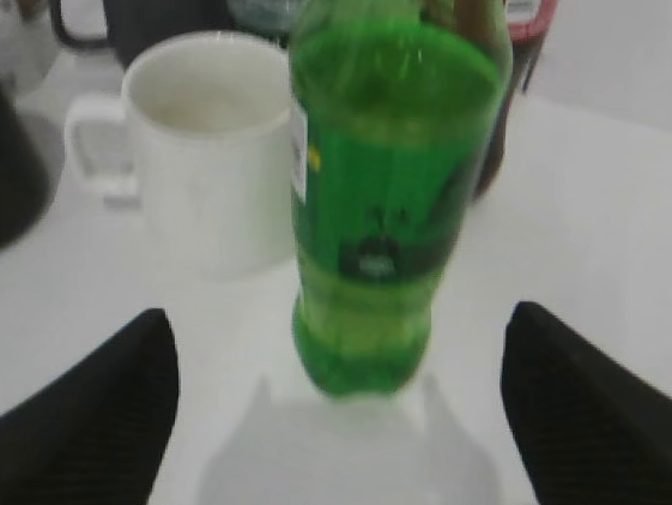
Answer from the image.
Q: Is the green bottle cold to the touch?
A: I can't tell how cold the bottle is from this photo.
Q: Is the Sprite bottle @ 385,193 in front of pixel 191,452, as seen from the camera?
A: Yes.
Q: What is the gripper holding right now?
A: Nothing
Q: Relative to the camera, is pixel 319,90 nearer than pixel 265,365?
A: Yes.
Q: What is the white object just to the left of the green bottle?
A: A mug
